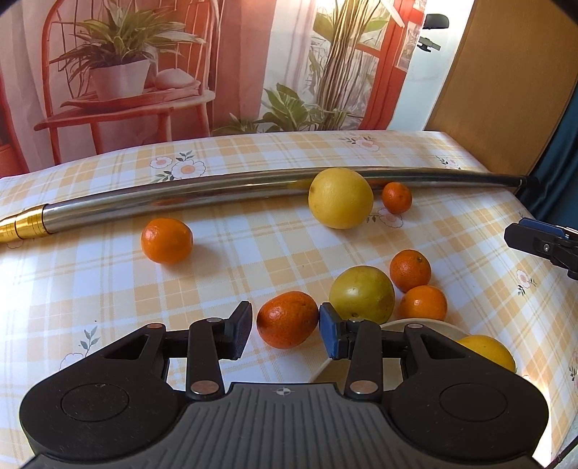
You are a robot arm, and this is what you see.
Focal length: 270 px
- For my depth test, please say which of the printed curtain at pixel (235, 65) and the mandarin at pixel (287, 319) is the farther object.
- I'd go with the printed curtain.
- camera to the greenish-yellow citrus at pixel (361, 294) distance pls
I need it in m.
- Somewhere near 0.163 metres.
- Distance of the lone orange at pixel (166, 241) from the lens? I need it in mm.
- Maybe 182 millimetres.
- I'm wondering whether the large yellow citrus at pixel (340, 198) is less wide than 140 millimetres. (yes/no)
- yes
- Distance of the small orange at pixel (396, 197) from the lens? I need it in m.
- Depth: 0.266 metres.
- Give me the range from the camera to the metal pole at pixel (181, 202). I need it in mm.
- I'd say 224 millimetres.
